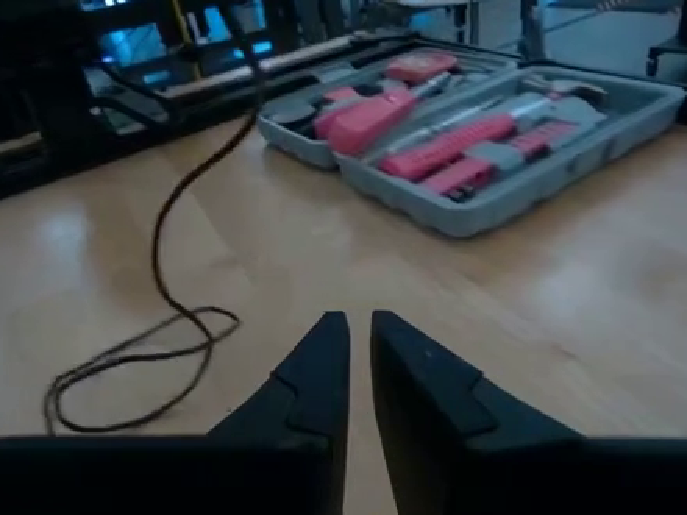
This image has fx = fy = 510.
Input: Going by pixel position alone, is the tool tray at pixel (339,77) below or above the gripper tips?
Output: above
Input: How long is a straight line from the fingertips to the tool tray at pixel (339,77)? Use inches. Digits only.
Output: 15.7
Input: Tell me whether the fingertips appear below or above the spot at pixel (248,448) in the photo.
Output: above
